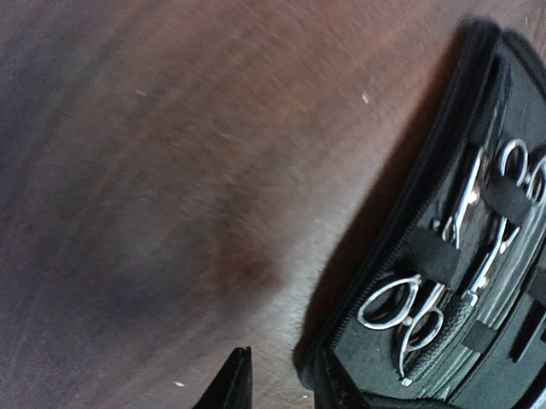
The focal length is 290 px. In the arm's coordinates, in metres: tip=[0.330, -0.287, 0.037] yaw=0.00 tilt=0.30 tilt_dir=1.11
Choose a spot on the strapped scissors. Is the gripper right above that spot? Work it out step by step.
Strapped scissors: at (403, 315)
Where the gripper would land: (274, 321)
Error right in the picture: about 0.056 m
Error up in the picture: about 0.005 m
Picture right, in the arm's axes = (cos(yaw), sin(yaw)) = (cos(0.00), sin(0.00)) = (1.000, 0.000)
Picture up, in the arm's axes = (-sin(yaw), cos(yaw)) = (0.000, 1.000)
Move = error right * picture right + error up * picture up = 0.056 * (1.000, 0.000) + 0.005 * (0.000, 1.000) = (0.056, 0.005) m
New position = tip + move = (0.330, -0.287) + (0.056, 0.005) = (0.386, -0.282) m
Distance to move = sqrt(0.056^2 + 0.005^2) = 0.056 m
Lined up (within 0.02 m)? 0.056 >= 0.02, so no
